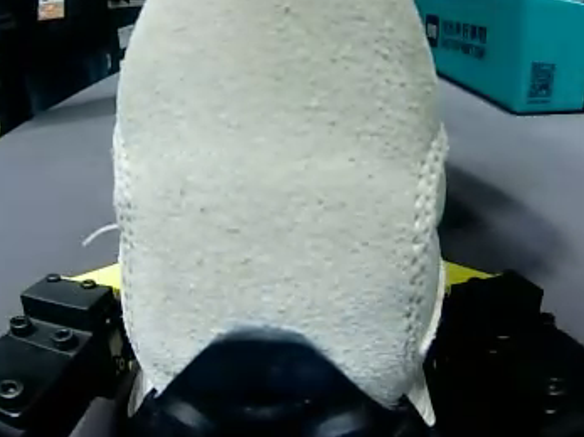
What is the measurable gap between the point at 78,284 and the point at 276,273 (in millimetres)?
56

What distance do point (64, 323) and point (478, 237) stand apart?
0.602 feet

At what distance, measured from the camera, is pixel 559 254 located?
15.0cm

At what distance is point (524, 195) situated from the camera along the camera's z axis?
0.20 meters

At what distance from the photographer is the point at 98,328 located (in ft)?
0.23

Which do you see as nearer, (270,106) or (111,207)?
(270,106)

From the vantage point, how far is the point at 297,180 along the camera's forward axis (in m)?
0.05

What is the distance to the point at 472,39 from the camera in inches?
15.41

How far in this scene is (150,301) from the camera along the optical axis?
60mm

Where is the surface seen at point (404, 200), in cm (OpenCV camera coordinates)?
(1.8, -0.2, 5.6)

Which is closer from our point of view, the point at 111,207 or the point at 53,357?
the point at 53,357

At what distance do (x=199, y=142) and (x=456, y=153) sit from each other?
0.844 feet

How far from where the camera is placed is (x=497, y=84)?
0.36 metres

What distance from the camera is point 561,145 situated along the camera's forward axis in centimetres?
26.4

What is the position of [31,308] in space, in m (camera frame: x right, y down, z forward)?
(-0.060, 0.026, 0.067)

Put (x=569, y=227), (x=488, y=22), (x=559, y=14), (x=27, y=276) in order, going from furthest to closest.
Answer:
(x=488, y=22)
(x=559, y=14)
(x=569, y=227)
(x=27, y=276)

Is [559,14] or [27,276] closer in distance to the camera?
[27,276]

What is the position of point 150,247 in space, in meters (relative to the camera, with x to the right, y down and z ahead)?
(-0.024, 0.006, 0.059)

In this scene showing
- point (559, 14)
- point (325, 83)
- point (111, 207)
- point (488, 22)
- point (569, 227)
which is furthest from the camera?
point (488, 22)

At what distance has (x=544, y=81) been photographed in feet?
1.03

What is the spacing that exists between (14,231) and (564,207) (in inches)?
13.83

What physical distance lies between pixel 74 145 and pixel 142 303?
0.31 metres

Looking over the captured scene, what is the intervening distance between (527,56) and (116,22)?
2.29 metres
